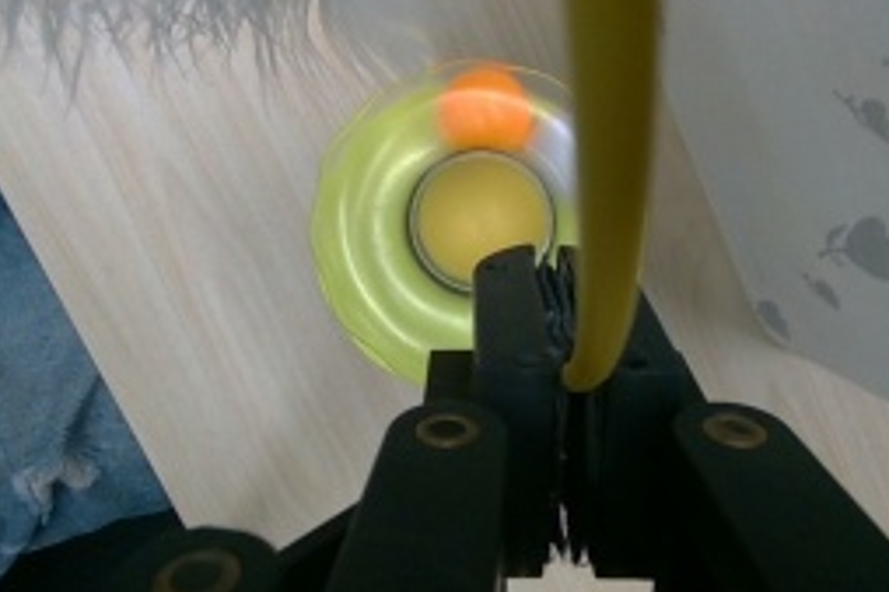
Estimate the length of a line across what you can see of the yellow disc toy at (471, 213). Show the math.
Actual size ≈ 3.2 cm
Edges: (417, 250), (534, 172)
Size in pixels = √((534 − 417)² + (250 − 172)²) = 141 px
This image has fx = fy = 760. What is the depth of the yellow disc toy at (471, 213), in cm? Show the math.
Distance from the camera = focal length × actual size / size in pixels = 760 × 3.2 / 141 = 17.2 cm
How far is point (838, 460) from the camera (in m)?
0.342
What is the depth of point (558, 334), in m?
0.093
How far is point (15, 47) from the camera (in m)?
0.300
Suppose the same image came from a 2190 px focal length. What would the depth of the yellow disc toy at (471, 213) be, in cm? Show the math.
Distance from the camera = focal length × actual size / size in pixels = 2190 × 3.2 / 141 = 49.7 cm
